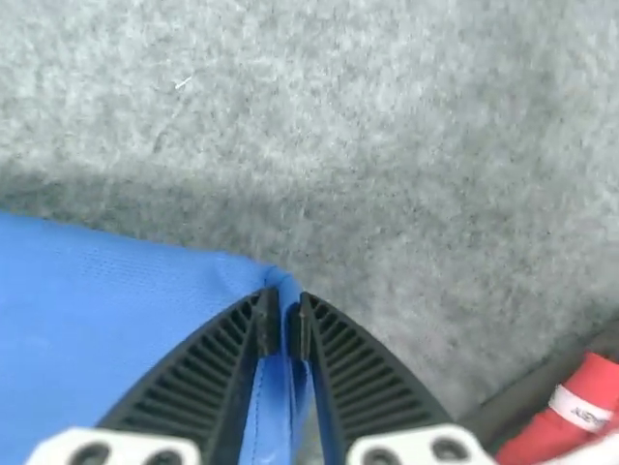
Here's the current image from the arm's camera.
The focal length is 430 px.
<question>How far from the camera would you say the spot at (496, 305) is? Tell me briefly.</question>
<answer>Roughly 8.0 in from the viewpoint.</answer>
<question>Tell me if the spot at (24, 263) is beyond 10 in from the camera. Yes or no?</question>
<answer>no</answer>
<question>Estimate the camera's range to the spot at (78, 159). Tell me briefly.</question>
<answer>The spot at (78, 159) sits about 7.2 in away.</answer>
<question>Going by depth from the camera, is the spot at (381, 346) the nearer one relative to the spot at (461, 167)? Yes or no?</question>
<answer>yes</answer>
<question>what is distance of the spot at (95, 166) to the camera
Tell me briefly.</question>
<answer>7.2 in from the camera.</answer>
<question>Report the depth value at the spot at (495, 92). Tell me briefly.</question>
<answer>The spot at (495, 92) sits about 7.8 in away.</answer>
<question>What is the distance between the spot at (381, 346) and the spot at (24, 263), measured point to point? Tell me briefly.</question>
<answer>Straight line: 5.1 in.</answer>
